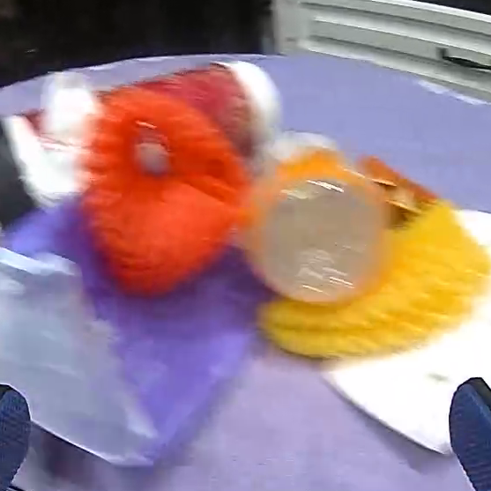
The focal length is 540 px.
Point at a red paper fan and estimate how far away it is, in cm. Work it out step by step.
Location: (167, 186)
Opposite edges: (141, 294), (181, 101)
Apparent size = sqrt((181 - 141)^2 + (294 - 101)^2) = 197 px
Physical size: about 7.7 cm
Distance = focal length * physical size / apparent size = 540 * 7.7 / 197 = 21.1 cm
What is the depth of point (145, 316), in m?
0.22
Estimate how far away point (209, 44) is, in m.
1.54
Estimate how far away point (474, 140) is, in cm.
38.7
